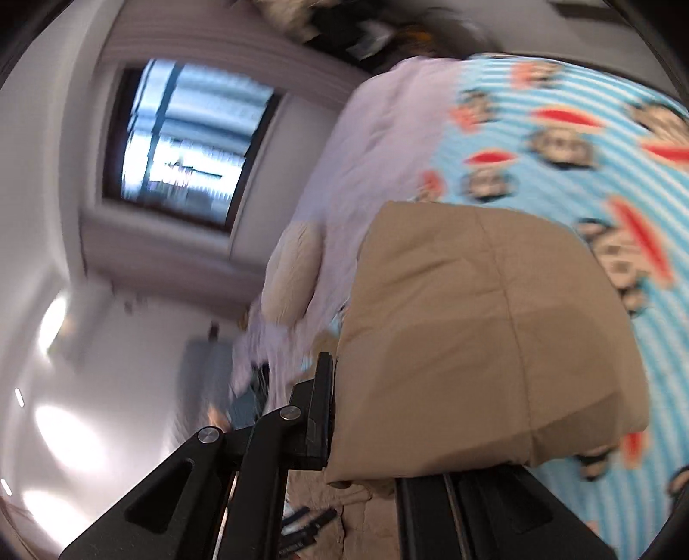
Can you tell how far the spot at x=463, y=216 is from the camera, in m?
It's 0.105 m away.
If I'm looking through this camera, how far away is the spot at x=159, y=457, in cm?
Close to 132.7 cm.
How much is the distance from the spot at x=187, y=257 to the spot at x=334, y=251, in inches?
~66.7 in
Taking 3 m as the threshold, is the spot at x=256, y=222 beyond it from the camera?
No
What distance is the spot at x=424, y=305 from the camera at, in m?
Around 0.089 m.
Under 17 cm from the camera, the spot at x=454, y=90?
No
